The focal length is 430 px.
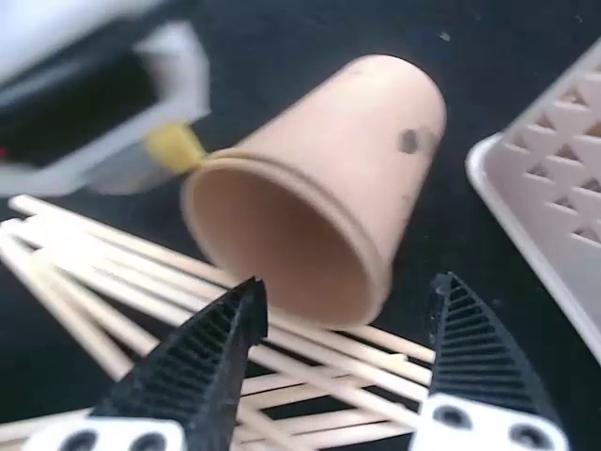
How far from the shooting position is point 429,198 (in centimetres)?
19.9

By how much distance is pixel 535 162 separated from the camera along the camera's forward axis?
6.70 inches

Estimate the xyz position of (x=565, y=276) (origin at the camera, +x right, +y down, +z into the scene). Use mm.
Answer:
(115, 24, 182)

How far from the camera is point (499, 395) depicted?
0.082m

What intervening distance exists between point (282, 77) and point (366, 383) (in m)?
0.143

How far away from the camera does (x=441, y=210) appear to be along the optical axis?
0.198 meters

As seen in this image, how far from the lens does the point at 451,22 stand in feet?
0.775

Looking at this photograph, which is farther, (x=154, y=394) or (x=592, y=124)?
(x=592, y=124)

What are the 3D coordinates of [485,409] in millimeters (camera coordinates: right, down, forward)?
(34, 34, 77)

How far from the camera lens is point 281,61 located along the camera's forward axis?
210mm

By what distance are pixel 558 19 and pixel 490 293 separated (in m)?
0.179

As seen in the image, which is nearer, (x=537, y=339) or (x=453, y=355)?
(x=453, y=355)

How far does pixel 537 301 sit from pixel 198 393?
0.166 metres

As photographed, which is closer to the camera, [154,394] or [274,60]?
[154,394]

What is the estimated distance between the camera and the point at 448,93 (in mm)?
220

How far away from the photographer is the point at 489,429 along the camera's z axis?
2.89 inches

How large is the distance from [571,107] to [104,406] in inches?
6.41
